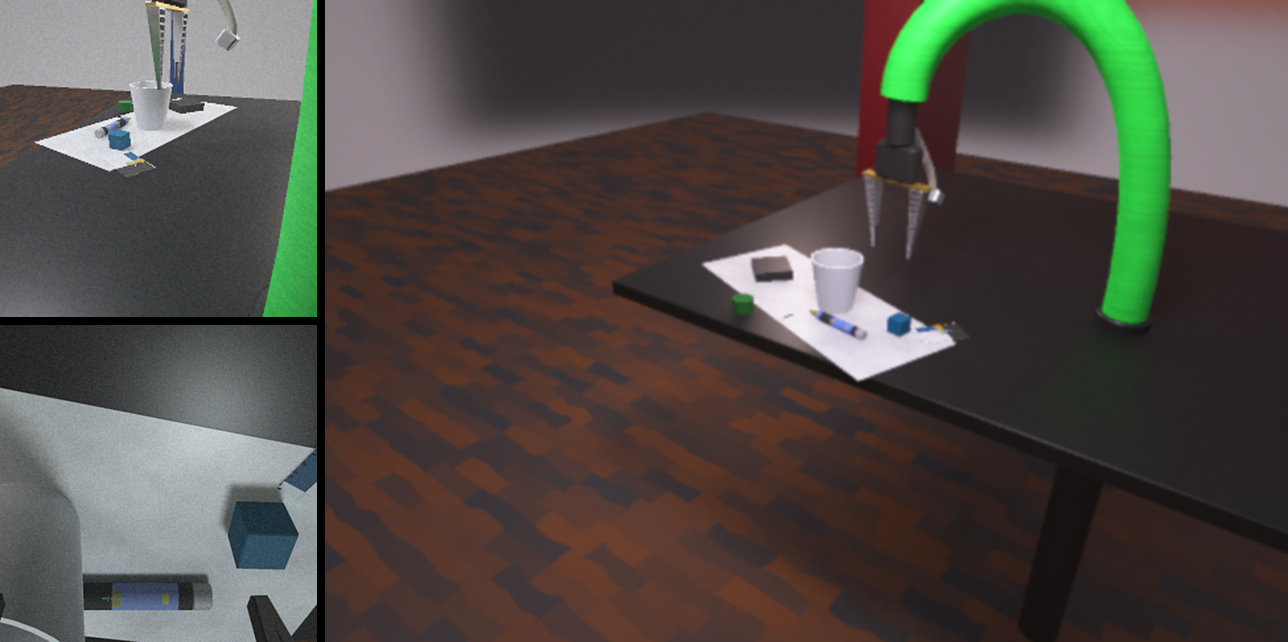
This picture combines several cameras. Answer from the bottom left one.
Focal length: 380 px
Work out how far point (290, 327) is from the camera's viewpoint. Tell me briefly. The depth of point (290, 327) is 16.8 cm.
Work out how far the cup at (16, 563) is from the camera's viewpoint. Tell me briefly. The depth of the cup at (16, 563) is 15.5 cm.
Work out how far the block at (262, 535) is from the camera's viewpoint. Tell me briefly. The depth of the block at (262, 535) is 20.4 cm.
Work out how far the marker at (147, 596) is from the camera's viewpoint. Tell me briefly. The depth of the marker at (147, 596) is 25.4 cm.
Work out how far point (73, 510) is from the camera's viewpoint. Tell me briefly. The depth of point (73, 510) is 21.9 cm.
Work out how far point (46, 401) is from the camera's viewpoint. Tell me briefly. The depth of point (46, 401) is 18.3 cm.
